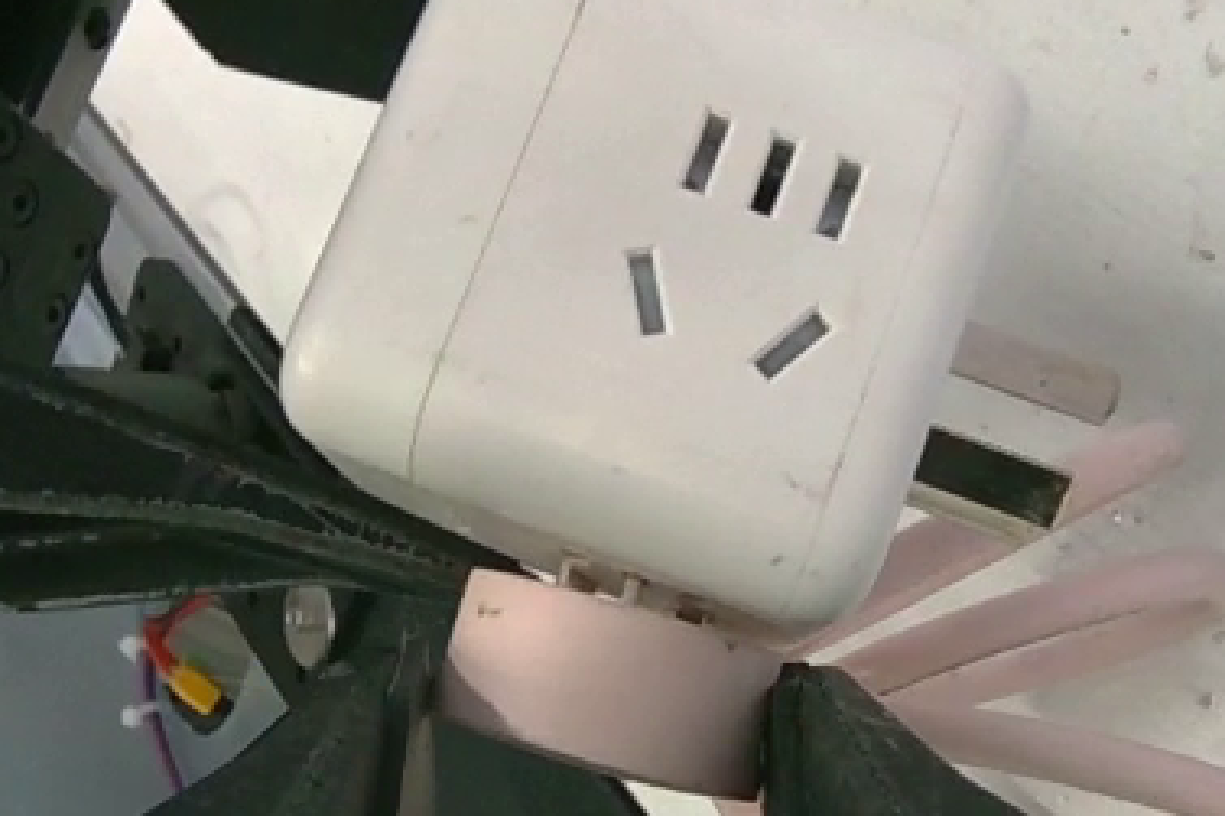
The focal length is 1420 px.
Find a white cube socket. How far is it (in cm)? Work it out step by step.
Location: (670, 216)
Edge pixels: (359, 175), (943, 376)
Size in pixels = sqrt((943 - 359)^2 + (376 - 175)^2) = 618 px
Physical size ≈ 5.5 cm
Depth = focal length * physical size / size in pixels = 1420 * 5.5 / 618 = 12.6 cm
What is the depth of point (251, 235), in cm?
49.6
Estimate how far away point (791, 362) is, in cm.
12.4
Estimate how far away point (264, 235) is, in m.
0.49
